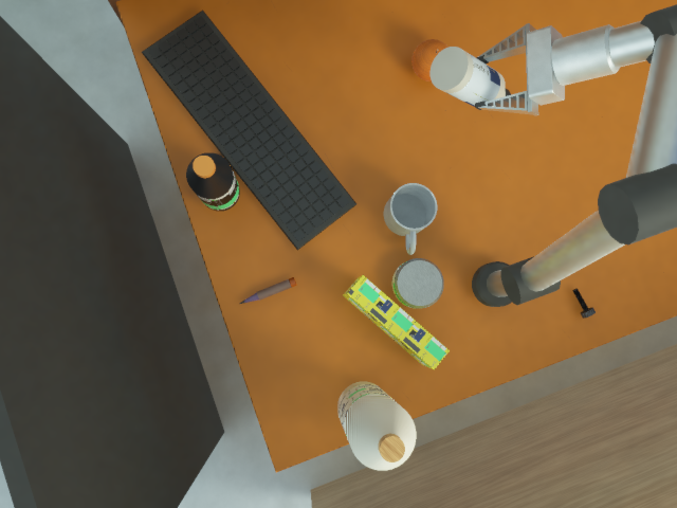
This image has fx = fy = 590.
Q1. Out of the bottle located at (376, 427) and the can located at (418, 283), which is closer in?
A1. That's the bottle.

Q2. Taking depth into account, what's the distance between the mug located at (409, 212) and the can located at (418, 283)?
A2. Looks like 13.0 centimetres.

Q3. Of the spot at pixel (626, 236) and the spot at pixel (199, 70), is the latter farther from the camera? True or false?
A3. True

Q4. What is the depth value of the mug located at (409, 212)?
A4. Somewhere near 103.2 centimetres.

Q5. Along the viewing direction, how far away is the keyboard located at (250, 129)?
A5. Estimated at 101.8 centimetres.

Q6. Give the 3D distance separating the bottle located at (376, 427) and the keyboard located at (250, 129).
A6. I get 55.4 centimetres.

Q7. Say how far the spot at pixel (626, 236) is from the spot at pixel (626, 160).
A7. They're about 62.1 centimetres apart.

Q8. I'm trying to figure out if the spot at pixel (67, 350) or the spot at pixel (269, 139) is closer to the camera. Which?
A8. The spot at pixel (67, 350) is closer to the camera.

